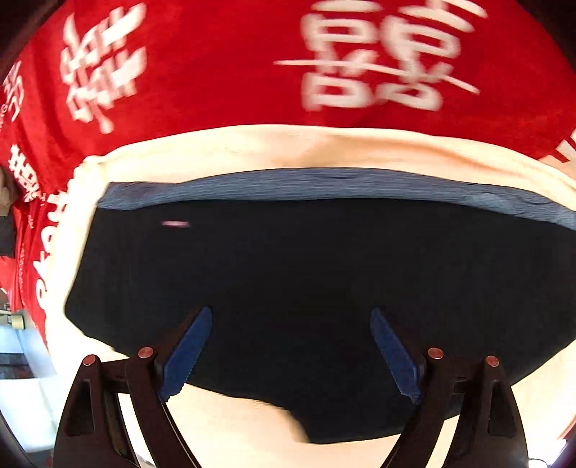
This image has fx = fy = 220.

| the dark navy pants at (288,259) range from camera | 19.1 cm |
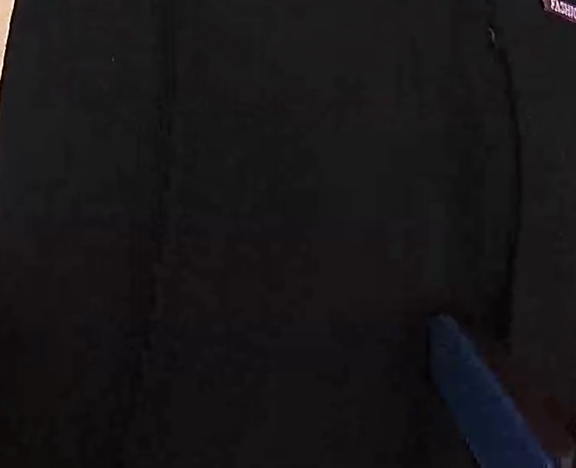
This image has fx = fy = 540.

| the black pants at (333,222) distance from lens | 13.6 cm |
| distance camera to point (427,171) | 14.3 cm |
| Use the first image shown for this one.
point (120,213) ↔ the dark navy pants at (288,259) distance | 24.2 cm |
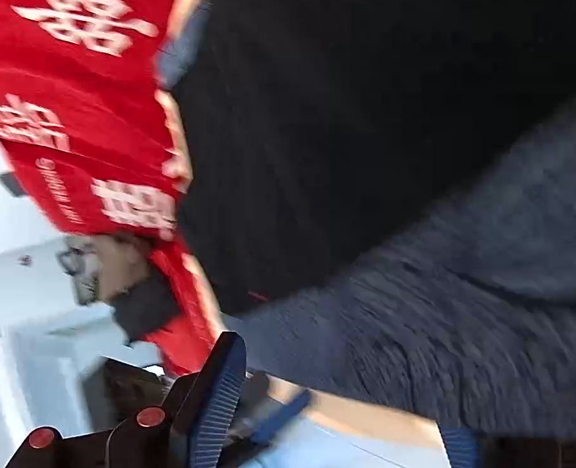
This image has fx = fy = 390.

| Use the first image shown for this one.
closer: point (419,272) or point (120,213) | point (419,272) |
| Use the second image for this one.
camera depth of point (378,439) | 13.1 cm |
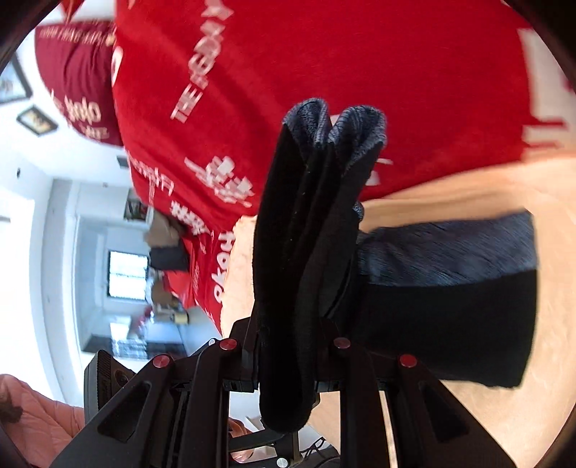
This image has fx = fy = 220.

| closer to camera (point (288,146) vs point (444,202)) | point (288,146) |
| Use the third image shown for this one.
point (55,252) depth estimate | 261.0 cm |
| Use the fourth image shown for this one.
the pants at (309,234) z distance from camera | 7.2 cm |
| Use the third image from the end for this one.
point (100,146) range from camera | 12.7 cm |
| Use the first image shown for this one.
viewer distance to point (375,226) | 18.3 cm |
